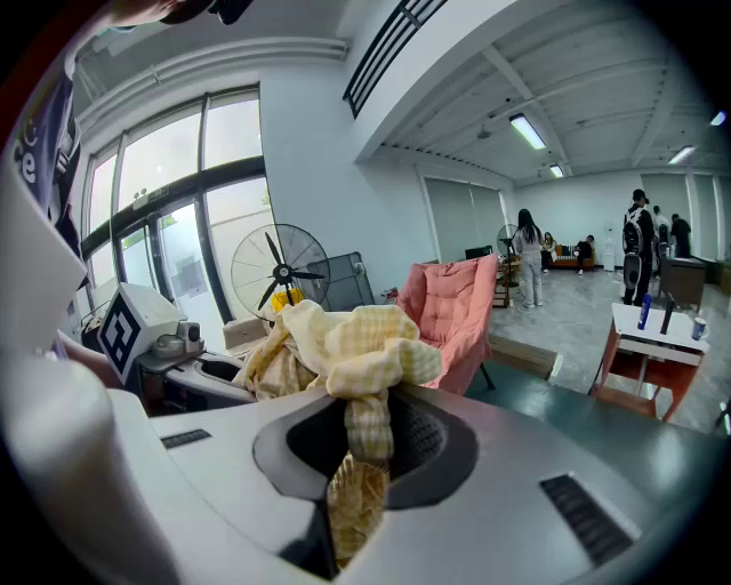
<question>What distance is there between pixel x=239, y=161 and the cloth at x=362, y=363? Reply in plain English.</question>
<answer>The estimated distance from the cloth at x=362, y=363 to pixel x=239, y=161 is 3.17 m.</answer>
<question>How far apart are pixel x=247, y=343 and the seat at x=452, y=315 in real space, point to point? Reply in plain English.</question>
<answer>The distance from pixel x=247, y=343 to the seat at x=452, y=315 is 2.13 m.</answer>
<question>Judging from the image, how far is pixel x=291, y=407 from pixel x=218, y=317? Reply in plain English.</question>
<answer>The straight-line distance between pixel x=291, y=407 and pixel x=218, y=317 is 2.86 m.</answer>
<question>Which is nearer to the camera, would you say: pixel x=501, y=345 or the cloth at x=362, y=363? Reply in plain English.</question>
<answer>Comparing how far pixel x=501, y=345 and the cloth at x=362, y=363 are from the camera, the nearer is the cloth at x=362, y=363.</answer>
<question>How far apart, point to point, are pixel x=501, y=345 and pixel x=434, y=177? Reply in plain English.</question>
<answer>The actual distance between pixel x=501, y=345 and pixel x=434, y=177 is close to 3.14 m.</answer>
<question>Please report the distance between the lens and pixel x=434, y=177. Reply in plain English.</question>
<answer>The distance from the camera to pixel x=434, y=177 is 2.89 m.</answer>
